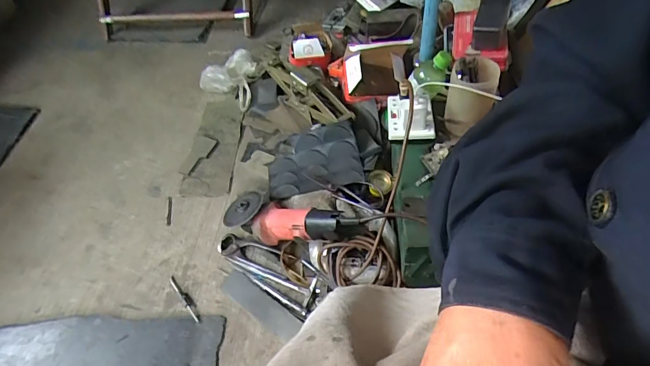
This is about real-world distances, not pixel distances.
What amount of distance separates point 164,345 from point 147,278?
0.137 metres

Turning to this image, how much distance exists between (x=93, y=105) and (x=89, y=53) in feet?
0.525

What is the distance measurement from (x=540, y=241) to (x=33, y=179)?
0.976m

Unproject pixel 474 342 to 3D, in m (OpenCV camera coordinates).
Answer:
(0.069, 0.073, 0.192)

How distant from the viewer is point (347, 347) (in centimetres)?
31.0

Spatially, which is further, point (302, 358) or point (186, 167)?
point (186, 167)

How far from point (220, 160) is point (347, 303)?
56.8 centimetres

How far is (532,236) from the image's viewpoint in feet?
0.691

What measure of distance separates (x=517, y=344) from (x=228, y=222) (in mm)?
634

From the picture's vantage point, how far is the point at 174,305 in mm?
729

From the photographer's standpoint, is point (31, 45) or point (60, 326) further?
point (31, 45)

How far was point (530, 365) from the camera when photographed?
0.587 ft

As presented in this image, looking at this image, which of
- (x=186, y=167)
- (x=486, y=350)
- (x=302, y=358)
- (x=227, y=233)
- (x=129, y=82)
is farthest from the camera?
(x=129, y=82)

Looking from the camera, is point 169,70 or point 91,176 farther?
point 169,70

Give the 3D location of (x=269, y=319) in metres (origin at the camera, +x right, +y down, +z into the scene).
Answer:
(-0.093, 0.230, 0.709)

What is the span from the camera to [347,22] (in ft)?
3.019

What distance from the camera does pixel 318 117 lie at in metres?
0.818

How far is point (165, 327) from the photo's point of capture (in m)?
0.703

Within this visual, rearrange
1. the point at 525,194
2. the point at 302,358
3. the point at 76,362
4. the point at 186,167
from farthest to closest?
the point at 186,167, the point at 76,362, the point at 302,358, the point at 525,194

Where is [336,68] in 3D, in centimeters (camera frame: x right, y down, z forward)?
(2.3, -23.9, 87.4)

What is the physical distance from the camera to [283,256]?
30.59 inches

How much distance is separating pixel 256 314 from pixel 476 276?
0.572 meters

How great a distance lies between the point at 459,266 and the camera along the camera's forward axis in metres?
0.221
